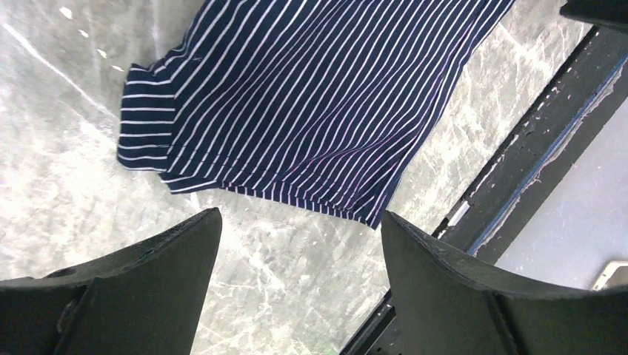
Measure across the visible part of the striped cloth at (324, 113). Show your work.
Real size ≈ 21.6 cm
Edges: (121, 113), (441, 113)
Size in the image = 441 - 121 = 320 px
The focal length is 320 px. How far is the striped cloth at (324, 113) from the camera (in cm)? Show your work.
Distance = focal length * real size / size in the image = 320 * 21.6 / 320 = 21.6 cm
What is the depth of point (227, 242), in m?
0.23
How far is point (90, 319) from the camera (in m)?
0.06
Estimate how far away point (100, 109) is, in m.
0.17
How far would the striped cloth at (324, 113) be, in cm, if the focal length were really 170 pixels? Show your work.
Distance = focal length * real size / size in the image = 170 * 21.6 / 320 = 11.5 cm
